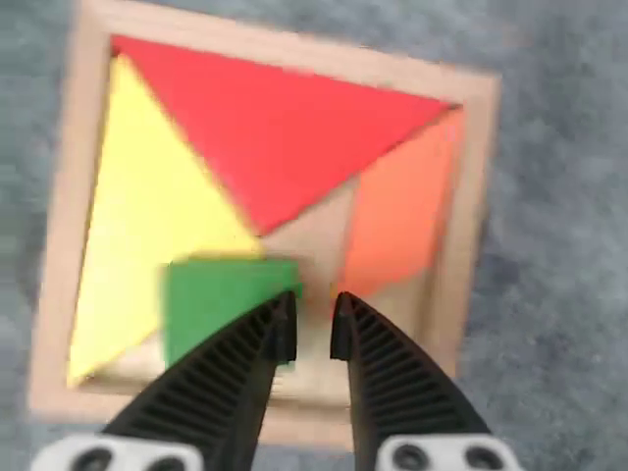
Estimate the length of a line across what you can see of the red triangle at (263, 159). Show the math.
Actual size ≈ 4.6 cm
Endpoints: (250, 223), (282, 69)
Size in pixels = √((282 − 250)² + (223 − 69)²) = 157 px
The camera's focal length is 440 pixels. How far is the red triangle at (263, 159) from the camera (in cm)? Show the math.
Distance = focal length × actual size ÷ size in pixels = 440 × 4.6 ÷ 157 = 12.9 cm
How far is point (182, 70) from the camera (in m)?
0.129
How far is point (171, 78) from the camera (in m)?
0.129
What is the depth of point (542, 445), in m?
0.154
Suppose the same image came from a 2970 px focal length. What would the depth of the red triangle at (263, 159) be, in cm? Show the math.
Distance = focal length × actual size ÷ size in pixels = 2970 × 4.6 ÷ 157 = 87.0 cm
